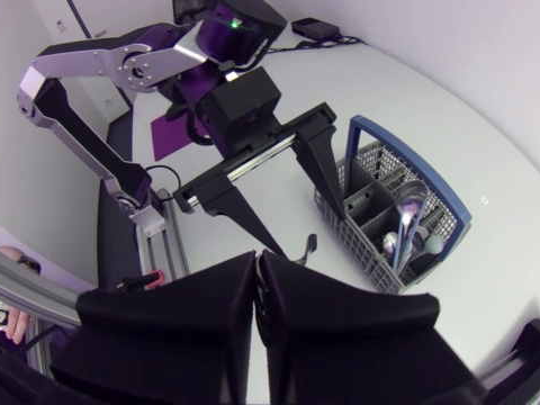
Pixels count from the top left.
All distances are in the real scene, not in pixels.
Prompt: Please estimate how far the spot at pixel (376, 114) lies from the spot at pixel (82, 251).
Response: roughly 176.8 centimetres

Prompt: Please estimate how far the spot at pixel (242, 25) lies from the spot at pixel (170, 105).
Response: roughly 83.7 centimetres

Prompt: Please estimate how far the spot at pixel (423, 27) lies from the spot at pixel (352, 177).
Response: roughly 62.4 centimetres

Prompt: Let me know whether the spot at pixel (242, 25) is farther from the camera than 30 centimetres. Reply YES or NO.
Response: NO

